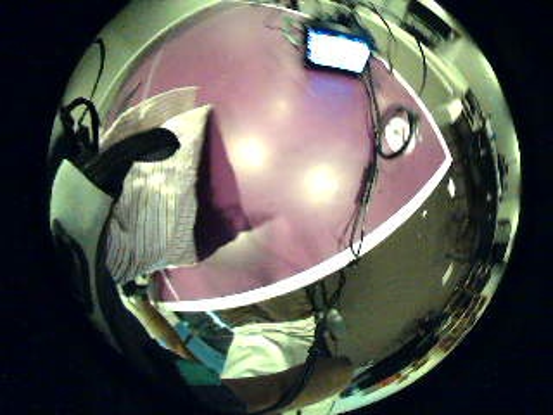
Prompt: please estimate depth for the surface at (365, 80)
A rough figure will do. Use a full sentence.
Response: The surface at (365, 80) sits 19 centimetres from the camera.

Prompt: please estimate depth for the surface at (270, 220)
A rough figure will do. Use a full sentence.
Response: The surface at (270, 220) sits 19 centimetres from the camera.

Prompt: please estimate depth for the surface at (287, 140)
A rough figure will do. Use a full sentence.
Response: The surface at (287, 140) sits 19 centimetres from the camera.

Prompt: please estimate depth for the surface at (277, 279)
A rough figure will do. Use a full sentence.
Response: The surface at (277, 279) sits 18 centimetres from the camera.

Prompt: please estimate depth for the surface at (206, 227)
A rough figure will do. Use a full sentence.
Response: The surface at (206, 227) sits 20 centimetres from the camera.

